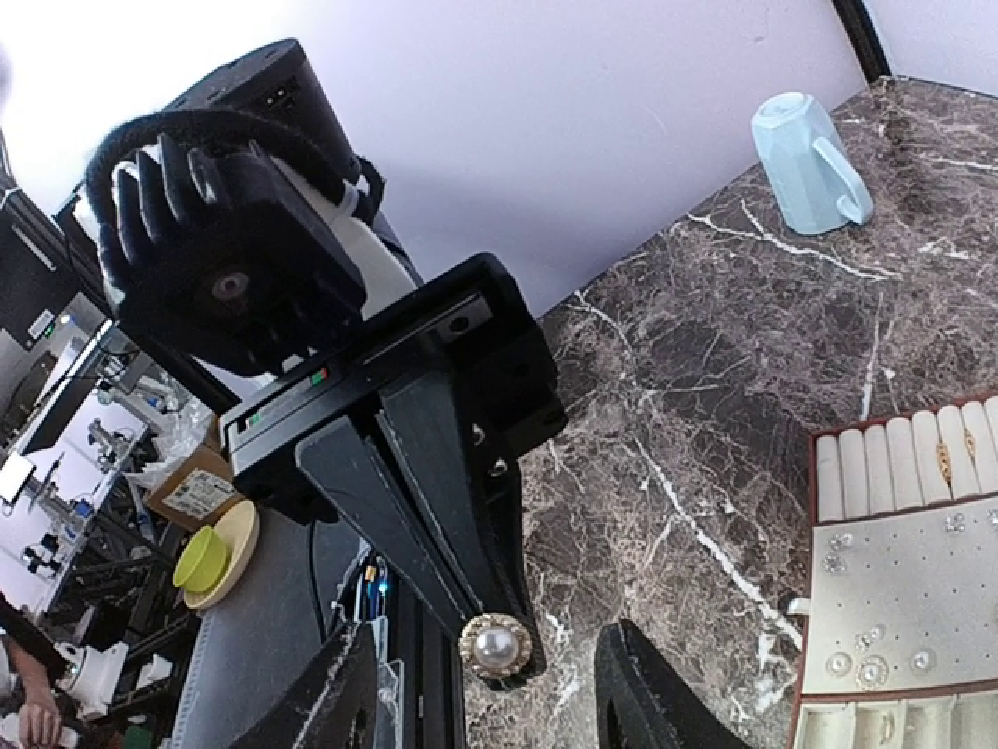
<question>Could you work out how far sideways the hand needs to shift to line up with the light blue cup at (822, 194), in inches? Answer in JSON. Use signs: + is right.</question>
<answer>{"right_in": 11.1}</answer>
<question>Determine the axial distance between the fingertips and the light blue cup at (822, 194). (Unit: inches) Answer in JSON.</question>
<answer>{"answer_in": 13.4}</answer>
